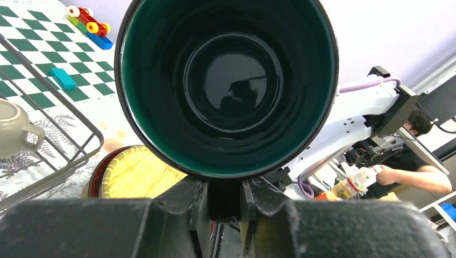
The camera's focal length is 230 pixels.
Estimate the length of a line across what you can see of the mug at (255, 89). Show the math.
Physical span: about 9.3 cm
Opposite edges: (117, 89), (335, 89)
Apparent span = 335 - 117 = 218 px
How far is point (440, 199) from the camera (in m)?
3.406
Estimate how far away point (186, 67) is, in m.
0.127
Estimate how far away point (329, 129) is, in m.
0.488
